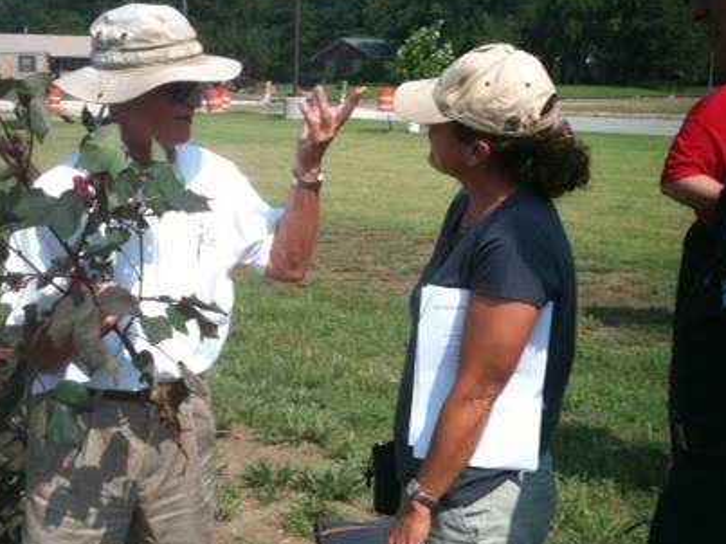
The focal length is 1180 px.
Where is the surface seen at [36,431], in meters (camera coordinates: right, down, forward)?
(-0.69, 0.34, 2.47)

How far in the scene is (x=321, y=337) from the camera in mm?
7341

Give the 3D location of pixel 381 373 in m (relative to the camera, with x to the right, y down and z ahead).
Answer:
(0.10, 0.55, 6.40)

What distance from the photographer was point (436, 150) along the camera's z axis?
2.34 metres

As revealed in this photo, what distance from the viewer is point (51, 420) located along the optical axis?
86.5 inches

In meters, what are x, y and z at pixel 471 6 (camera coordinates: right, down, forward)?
(1.42, -3.51, 15.54)

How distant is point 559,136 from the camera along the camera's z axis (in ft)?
7.54

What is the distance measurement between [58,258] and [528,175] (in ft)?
3.05

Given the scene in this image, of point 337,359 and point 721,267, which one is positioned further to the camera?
point 337,359

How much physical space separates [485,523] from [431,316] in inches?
16.0

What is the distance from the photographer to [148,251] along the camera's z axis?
8.12ft

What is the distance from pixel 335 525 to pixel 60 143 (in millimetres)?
22752

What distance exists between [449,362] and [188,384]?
0.58 m

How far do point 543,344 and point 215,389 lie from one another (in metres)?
3.95

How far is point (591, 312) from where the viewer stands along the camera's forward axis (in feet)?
27.4

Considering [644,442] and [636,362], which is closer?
[644,442]

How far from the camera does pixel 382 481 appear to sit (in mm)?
2545

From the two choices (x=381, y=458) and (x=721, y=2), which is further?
(x=381, y=458)

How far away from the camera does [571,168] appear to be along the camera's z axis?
91.3 inches

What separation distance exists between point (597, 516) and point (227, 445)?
1728 millimetres

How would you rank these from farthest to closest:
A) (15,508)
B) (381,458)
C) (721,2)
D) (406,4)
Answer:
(406,4), (15,508), (381,458), (721,2)

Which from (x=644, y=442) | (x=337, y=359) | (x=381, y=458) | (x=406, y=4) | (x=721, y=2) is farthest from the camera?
(x=406, y=4)

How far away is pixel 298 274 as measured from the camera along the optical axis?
2.71 meters
